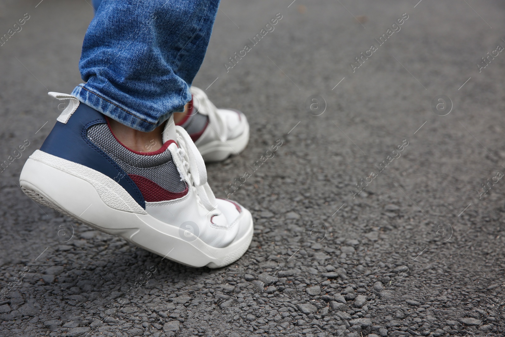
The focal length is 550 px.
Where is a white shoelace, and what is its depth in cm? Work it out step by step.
Location: (194, 169)
Edge pixels: (177, 125), (211, 210)
Size in the image = √((211 - 177)² + (210 - 125)²) = 92 px
Physical size ≈ 11.1 cm
Distance = focal length · physical size / size in the image = 550 · 11.1 / 92 = 66.4 cm
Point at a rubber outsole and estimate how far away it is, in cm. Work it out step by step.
Location: (115, 220)
Edge pixels: (24, 170), (234, 261)
Size in the image = √((234 - 24)² + (261 - 170)²) = 229 px
Physical size ≈ 24.5 cm
Distance = focal length · physical size / size in the image = 550 · 24.5 / 229 = 58.8 cm
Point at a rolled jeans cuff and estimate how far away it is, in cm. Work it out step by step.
Location: (119, 109)
Edge pixels: (72, 92), (160, 123)
Size in the image = √((160 - 72)² + (123 - 92)²) = 93 px
Physical size ≈ 10.0 cm
Distance = focal length · physical size / size in the image = 550 · 10.0 / 93 = 59.1 cm
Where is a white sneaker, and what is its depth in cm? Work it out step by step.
Location: (137, 189)
Edge pixels: (42, 147), (250, 242)
Size in the image = √((250 - 42)² + (242 - 147)²) = 229 px
Physical size ≈ 25.5 cm
Distance = focal length · physical size / size in the image = 550 · 25.5 / 229 = 61.2 cm
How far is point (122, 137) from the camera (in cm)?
60.8
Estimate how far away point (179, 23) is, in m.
0.61
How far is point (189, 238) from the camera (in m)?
0.64
